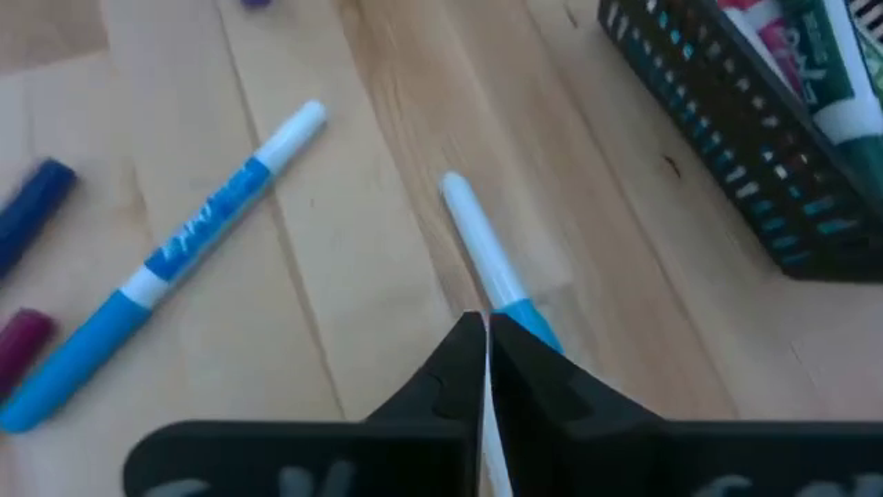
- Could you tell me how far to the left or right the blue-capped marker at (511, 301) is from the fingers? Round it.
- right by 1 cm
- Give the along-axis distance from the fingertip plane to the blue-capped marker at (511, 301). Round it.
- 3 cm
